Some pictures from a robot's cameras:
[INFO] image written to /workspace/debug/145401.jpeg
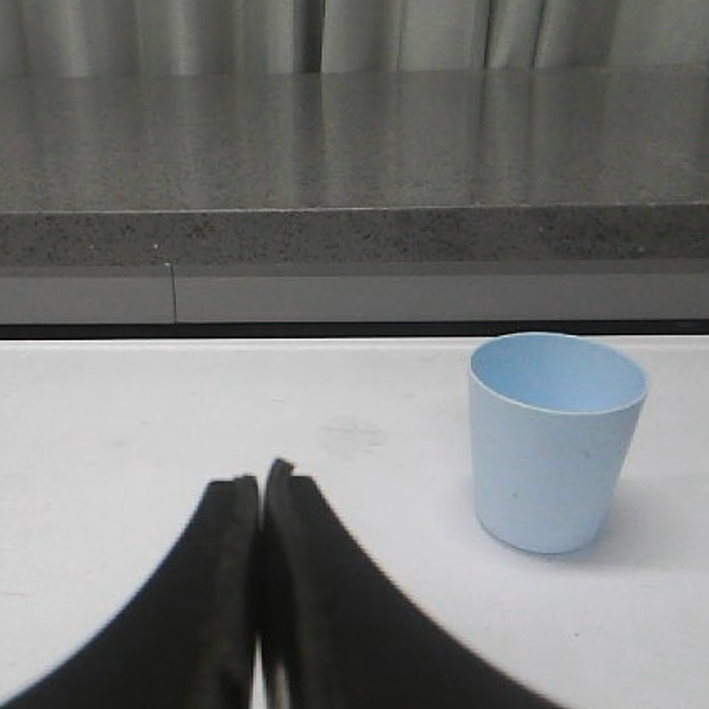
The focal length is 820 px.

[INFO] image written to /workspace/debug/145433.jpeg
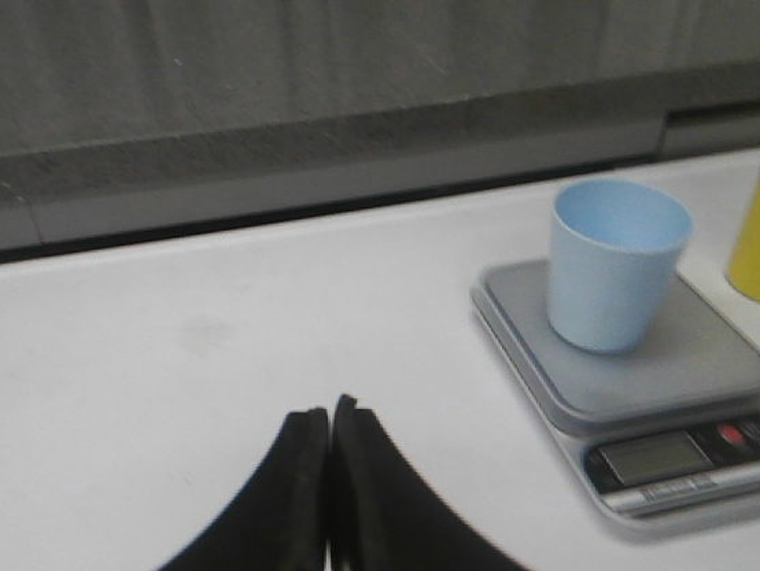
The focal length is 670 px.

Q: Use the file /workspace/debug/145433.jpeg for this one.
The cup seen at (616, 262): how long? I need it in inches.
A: 4.1 inches
